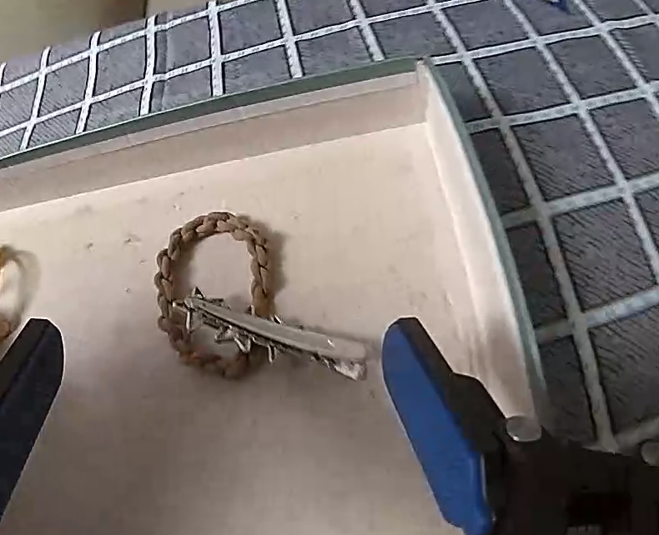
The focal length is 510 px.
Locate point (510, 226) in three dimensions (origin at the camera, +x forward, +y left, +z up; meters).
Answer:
(0.177, -0.065, 0.013)

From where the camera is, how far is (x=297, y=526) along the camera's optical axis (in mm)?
142

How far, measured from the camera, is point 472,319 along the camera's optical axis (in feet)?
0.535

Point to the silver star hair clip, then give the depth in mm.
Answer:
[277, 335], 162 mm

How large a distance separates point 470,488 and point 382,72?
0.147 m

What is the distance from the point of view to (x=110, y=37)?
0.870 ft

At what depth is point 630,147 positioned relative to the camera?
0.181 metres

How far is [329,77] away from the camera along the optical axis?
179 millimetres

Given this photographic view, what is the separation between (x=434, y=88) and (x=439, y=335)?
0.083m

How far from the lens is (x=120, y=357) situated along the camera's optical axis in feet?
0.567

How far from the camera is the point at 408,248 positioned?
17.7 centimetres

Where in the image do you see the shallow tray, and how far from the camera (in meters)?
(150, 458), 0.155 meters

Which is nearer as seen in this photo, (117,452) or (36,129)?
(117,452)

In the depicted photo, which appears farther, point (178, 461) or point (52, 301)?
point (52, 301)

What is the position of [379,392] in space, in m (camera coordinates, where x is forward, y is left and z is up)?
(0.157, -0.017, -0.039)

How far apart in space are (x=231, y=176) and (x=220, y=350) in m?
0.073

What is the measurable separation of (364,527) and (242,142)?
0.480 ft

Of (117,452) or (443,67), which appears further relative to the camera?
(443,67)

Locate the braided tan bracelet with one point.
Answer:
[218,291]

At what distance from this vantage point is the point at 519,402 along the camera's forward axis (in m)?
0.131
